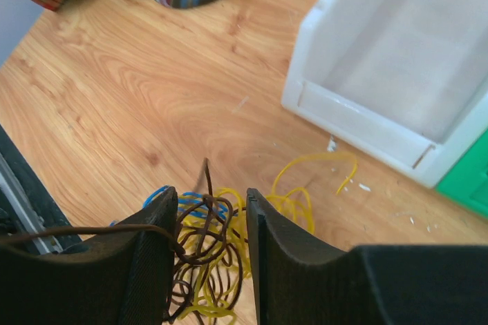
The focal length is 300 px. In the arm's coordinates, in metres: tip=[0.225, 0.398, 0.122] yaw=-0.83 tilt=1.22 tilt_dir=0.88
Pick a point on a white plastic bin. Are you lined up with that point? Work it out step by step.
White plastic bin: at (403, 79)
Going straight down, the gripper lands at: (265, 221)
Gap right in the picture ≈ 0.118 m
Gap up in the picture ≈ 0.106 m
Picture right, in the arm's axes = (cos(yaw), sin(yaw)) = (cos(-0.83), sin(-0.83)) = (0.675, -0.738)
Picture up, in the arm's axes = (-sin(yaw), cos(yaw)) = (0.738, 0.675)
Move = gap right * picture right + gap up * picture up = 0.118 * (0.675, -0.738) + 0.106 * (0.738, 0.675) = (0.158, -0.016) m
Target = tip + move = (0.225, 0.398) + (0.158, -0.016) = (0.383, 0.382) m
Length of the move = sqrt(0.158^2 + (-0.016)^2) = 0.159 m
Lined up (within 0.02 m)? 0.159 >= 0.02, so no
